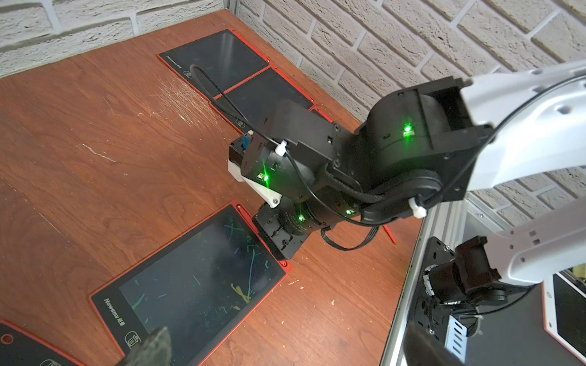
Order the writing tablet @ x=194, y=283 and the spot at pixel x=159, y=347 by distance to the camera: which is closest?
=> The spot at pixel x=159, y=347.
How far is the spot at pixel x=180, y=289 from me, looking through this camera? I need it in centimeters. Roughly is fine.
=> 30 cm.
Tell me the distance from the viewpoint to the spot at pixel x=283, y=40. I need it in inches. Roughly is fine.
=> 25 in.
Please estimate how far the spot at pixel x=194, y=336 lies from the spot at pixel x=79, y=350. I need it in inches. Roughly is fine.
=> 5 in.
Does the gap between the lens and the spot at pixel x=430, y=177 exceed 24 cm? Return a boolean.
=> False
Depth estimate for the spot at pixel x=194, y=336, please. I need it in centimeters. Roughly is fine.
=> 28 cm.
